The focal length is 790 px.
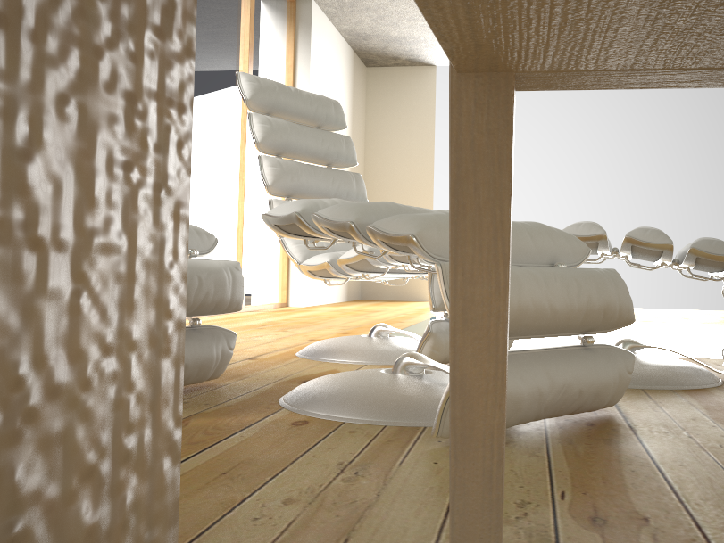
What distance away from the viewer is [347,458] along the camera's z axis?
1.20m

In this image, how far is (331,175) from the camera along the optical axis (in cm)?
288

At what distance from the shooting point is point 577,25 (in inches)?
13.1

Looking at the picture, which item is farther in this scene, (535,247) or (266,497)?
(535,247)

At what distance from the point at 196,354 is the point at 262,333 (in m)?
1.75

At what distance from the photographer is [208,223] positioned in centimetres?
474

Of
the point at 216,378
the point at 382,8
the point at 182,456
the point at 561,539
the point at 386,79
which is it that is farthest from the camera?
the point at 386,79

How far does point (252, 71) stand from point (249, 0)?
469 millimetres

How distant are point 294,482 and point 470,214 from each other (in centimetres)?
72

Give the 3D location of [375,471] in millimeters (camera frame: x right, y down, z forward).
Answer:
(19, 281, 1126)

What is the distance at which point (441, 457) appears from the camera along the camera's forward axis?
1215 mm

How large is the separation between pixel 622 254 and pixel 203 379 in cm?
113

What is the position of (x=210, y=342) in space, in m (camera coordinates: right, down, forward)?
(-0.35, 0.16, 1.82)

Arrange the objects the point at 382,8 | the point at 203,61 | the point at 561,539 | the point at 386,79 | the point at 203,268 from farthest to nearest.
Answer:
the point at 386,79 > the point at 382,8 > the point at 203,61 > the point at 203,268 > the point at 561,539

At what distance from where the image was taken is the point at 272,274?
19.4ft

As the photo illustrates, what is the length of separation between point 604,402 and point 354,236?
587mm

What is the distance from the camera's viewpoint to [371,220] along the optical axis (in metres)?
1.48

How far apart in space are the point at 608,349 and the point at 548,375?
264 mm

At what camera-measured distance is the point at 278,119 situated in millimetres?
2760

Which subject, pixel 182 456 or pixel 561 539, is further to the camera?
pixel 182 456

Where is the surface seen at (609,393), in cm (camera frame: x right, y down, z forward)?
(48, 24, 153)

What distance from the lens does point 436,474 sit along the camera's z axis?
111 cm

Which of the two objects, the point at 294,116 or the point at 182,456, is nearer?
the point at 182,456
